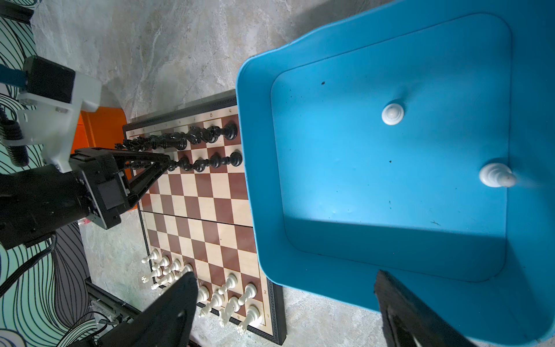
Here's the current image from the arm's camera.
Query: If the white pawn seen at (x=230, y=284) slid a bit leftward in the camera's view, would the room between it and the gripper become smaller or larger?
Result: Larger.
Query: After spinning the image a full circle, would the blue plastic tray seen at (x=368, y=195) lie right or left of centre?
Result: Right.
